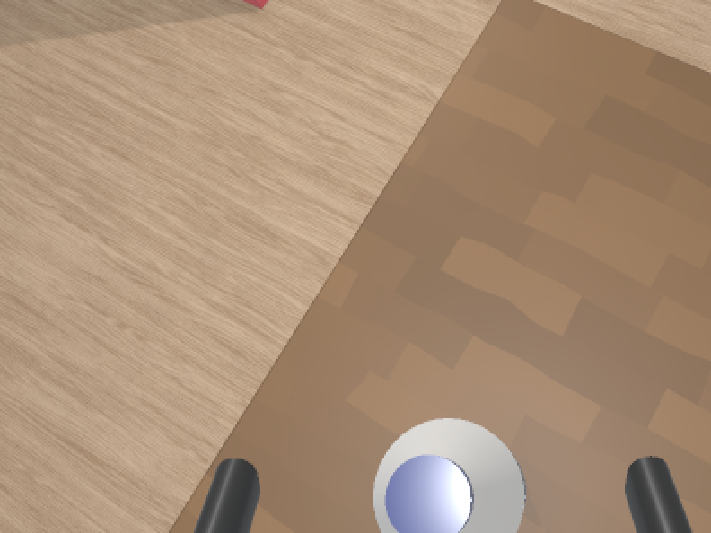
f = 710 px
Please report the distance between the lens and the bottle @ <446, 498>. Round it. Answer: 24 cm
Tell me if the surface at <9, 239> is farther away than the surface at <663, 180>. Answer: Yes
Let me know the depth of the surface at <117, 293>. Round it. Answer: 140 cm
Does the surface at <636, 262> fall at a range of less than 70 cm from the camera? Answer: Yes
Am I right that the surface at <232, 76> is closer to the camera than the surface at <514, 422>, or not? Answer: No
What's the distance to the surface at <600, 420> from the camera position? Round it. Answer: 43 cm
